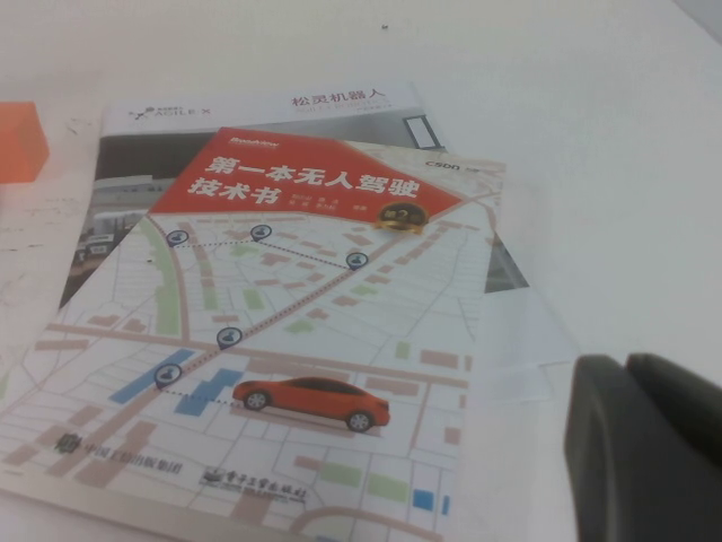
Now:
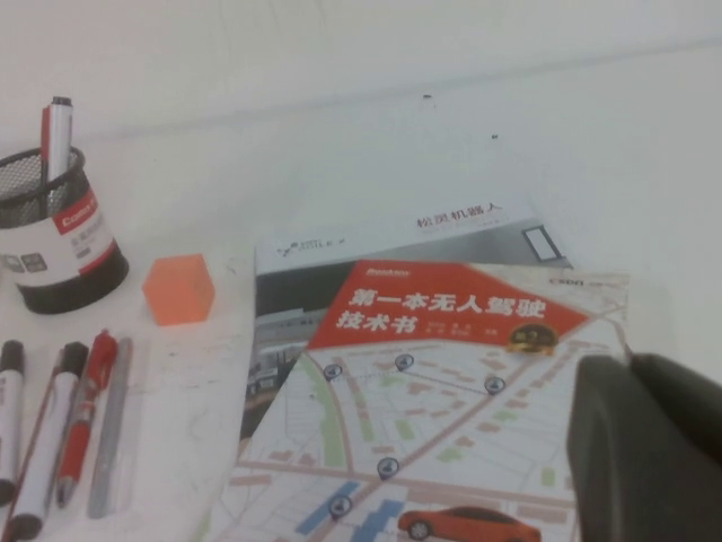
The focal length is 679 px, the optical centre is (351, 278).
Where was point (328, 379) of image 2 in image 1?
[171, 245]
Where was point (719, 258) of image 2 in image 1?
[595, 157]
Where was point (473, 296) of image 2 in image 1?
[344, 172]
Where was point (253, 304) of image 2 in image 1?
[93, 167]
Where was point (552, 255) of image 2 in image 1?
[431, 144]
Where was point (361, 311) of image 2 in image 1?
[218, 179]
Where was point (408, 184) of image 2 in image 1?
[287, 62]
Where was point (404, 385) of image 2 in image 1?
[258, 255]
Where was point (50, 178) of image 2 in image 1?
out of view
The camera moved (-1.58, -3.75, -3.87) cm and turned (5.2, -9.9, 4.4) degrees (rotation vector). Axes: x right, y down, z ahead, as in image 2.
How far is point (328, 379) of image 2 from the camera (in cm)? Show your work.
Match in image 1: (171, 245)
Lens distortion: small
Corrected for the turn = (171, 245) rotated by (-5.2, 9.9, -4.4) degrees = (293, 316)
Disparity in y = 316 - 379 = -63 px
Pixels from centre = 316 - 278 = 38 px
Depth = (focal length × move down - pixels from centre × move ahead) / disparity = (679 × (-3.75) - 38 × (-3.87)) / (-63) = (-2546.25 - (-147.06)) / (-63) = -2399.19 / (-63) = 38.1 cm
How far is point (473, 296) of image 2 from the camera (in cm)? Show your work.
Match in image 1: (344, 172)
Lens distortion: small
Corrected for the turn = (344, 172) rotated by (-5.2, 9.9, -4.4) degrees = (456, 230)
Disparity in y = 230 - 296 = -66 px
Pixels from centre = 230 - 278 = -48 px
Depth = (focal length × move down - pixels from centre × move ahead) / disparity = (679 × (-3.75) - (-48) × (-3.87)) / (-66) = (-2546.25 - 185.76) / (-66) = -2732.01 / (-66) = 41.4 cm
